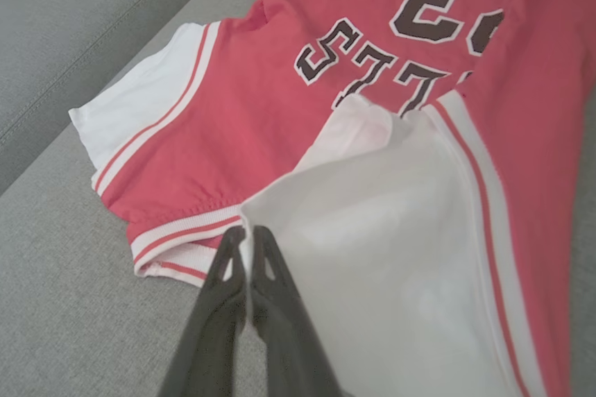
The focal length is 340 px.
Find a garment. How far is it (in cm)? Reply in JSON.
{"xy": [325, 85], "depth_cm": 19.4}
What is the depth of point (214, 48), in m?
0.246
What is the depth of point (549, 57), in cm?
16.1
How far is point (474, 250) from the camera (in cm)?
13.2
